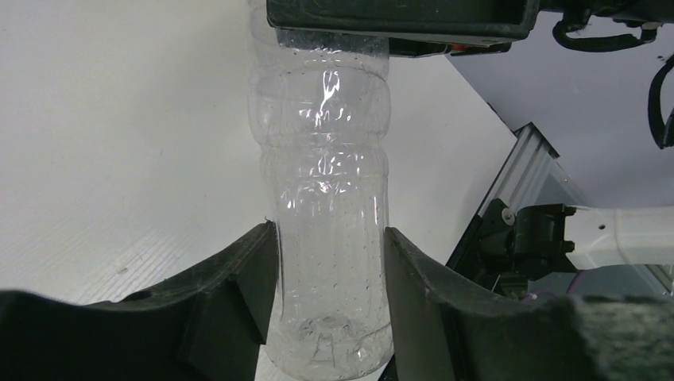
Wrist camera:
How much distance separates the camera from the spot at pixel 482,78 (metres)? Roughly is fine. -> 0.65m
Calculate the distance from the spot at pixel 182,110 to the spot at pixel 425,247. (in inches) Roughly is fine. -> 14in
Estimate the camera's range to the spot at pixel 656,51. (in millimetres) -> 504mm
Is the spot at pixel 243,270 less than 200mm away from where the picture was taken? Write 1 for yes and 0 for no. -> 1
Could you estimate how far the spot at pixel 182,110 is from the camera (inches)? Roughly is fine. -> 16in
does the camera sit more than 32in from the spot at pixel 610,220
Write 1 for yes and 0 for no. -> 0
